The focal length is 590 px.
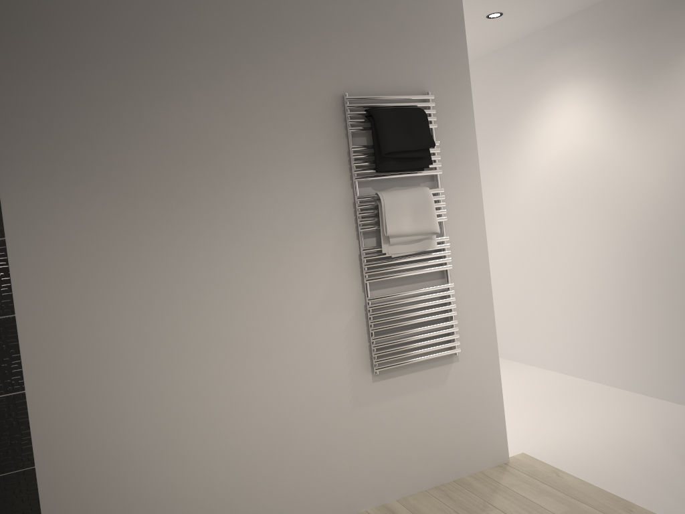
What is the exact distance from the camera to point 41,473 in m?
2.18

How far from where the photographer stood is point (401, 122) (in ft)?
8.83

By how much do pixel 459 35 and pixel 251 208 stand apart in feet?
4.57

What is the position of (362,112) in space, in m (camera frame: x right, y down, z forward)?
(0.09, -0.57, 2.69)

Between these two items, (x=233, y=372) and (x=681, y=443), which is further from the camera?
(x=681, y=443)

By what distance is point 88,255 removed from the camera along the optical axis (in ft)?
7.39

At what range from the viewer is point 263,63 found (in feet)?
8.36

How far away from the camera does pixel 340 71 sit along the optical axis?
2.70 metres

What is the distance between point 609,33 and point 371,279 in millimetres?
2383

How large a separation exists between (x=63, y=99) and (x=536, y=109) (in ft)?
10.9

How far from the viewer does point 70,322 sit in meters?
2.22

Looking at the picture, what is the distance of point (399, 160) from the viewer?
2719 mm

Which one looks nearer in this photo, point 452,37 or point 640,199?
point 452,37

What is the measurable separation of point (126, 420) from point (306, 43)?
1.74 meters

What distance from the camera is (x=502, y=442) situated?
9.99 feet

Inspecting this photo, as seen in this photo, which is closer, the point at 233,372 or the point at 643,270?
the point at 233,372

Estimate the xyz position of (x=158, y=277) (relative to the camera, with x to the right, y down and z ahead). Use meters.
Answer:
(-0.73, 0.16, 2.36)

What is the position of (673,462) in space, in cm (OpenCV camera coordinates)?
(160, 109, 287)

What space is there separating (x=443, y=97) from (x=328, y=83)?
616 mm

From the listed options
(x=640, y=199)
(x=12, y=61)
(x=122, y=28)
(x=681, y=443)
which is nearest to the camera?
(x=12, y=61)

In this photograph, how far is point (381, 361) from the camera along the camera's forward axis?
2712 mm

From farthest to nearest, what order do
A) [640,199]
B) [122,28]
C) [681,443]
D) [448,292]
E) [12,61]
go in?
1. [640,199]
2. [681,443]
3. [448,292]
4. [122,28]
5. [12,61]

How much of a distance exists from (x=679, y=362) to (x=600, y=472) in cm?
113
